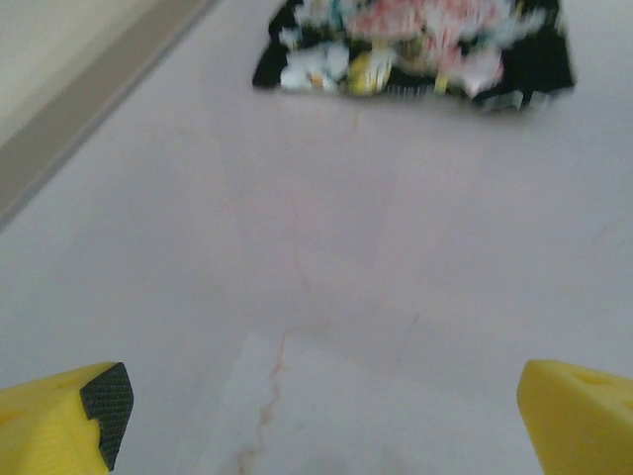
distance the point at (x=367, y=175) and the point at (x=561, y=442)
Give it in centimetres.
20.6

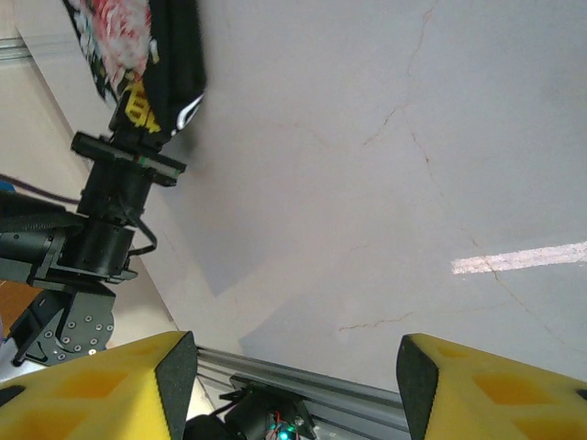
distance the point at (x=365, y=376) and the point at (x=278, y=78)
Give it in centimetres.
28.4

